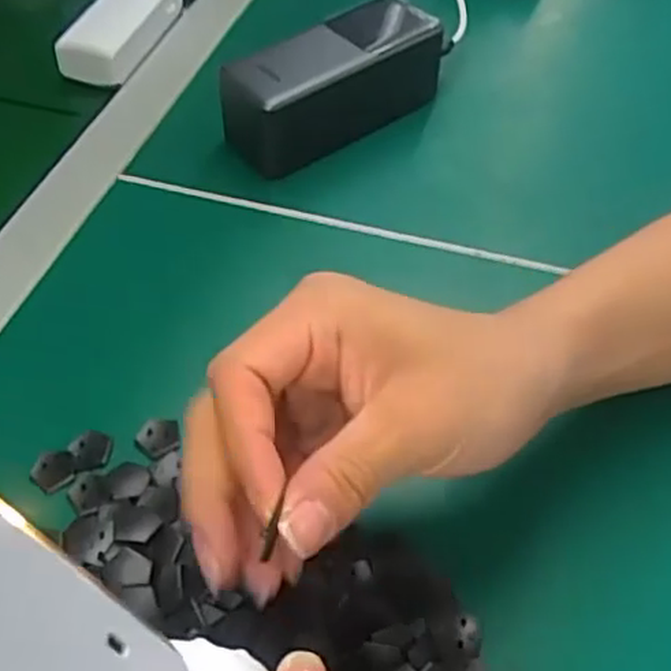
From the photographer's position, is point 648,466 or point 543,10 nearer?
point 648,466

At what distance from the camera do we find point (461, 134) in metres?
0.479

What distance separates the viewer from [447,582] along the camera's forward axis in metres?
0.300

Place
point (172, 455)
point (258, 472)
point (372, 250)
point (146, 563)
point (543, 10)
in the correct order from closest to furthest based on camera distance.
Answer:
point (258, 472)
point (146, 563)
point (172, 455)
point (372, 250)
point (543, 10)

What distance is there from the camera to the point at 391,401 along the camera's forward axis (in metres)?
0.233

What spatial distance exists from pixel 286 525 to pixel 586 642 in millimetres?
147

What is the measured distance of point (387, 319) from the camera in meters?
0.243

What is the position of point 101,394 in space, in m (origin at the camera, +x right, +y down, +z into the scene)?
(-0.112, 0.028, 0.373)

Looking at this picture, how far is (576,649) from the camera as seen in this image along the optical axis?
29.4 centimetres

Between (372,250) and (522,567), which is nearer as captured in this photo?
(522,567)

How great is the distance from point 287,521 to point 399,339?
0.065 meters

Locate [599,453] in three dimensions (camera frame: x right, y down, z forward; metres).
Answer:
(0.102, 0.045, 0.318)

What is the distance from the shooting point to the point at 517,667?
290 millimetres

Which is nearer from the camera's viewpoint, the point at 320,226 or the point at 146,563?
the point at 146,563

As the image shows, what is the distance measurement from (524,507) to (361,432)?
0.112m

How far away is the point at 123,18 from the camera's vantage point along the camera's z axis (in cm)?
52.8

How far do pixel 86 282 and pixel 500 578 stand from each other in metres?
0.241

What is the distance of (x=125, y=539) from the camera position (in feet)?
0.981

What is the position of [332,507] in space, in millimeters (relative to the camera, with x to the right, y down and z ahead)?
(-1, 47, 218)

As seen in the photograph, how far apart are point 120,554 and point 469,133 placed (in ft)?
1.054

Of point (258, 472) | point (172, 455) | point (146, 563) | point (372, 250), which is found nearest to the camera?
point (258, 472)

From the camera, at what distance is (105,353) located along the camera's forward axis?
384mm

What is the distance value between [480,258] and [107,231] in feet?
0.645
